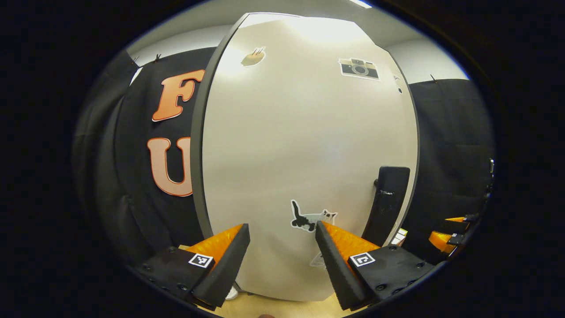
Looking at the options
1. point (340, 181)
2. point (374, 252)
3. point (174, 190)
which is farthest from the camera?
point (174, 190)

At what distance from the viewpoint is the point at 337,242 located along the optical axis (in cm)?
9.3

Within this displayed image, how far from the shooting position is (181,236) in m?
0.56

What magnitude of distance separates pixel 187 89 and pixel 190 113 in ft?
0.54

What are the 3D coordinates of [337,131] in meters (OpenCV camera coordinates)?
(0.064, -0.038, 0.151)

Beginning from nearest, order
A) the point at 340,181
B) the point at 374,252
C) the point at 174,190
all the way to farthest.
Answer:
the point at 374,252, the point at 340,181, the point at 174,190

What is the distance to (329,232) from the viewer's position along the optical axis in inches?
4.44

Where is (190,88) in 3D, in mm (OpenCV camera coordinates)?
(-461, -412, 511)

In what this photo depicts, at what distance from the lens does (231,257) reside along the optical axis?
0.257 feet

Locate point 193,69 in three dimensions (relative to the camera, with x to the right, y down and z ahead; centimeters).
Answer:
(-49.5, -57.8, 50.9)

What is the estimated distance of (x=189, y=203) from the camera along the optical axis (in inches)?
22.04

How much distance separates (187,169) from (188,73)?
597 millimetres

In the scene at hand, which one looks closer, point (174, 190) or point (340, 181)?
point (340, 181)

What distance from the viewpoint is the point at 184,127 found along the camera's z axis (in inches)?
20.34

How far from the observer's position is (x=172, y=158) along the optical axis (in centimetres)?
51.2

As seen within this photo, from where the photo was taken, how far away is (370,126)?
142 millimetres

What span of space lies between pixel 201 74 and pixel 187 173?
0.59 m

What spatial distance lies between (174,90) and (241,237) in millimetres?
810

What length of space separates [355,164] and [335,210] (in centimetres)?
6.6

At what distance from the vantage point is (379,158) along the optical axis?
5.49 inches

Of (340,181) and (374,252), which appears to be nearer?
(374,252)
